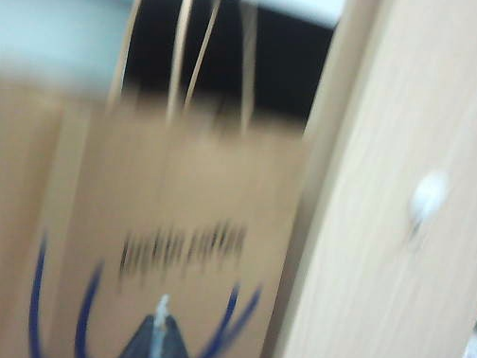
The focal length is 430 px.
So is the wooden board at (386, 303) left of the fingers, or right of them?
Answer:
Right!
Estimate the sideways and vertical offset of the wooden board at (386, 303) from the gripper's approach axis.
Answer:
Move the gripper 17.0 centimeters to the right and 22.1 centimeters down.
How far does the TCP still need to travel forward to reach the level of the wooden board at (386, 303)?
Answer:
About 21.2 centimeters, forward only.
